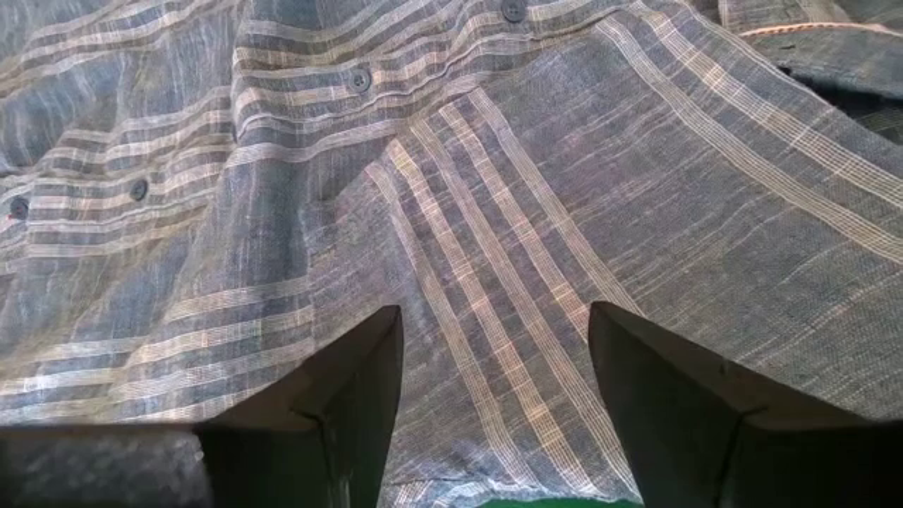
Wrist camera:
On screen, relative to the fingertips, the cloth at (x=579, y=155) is higher.
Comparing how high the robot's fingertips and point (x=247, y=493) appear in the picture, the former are higher.
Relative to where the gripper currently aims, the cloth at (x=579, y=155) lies 0.046 meters right and 0.026 meters up.
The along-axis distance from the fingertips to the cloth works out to 0.112 meters.
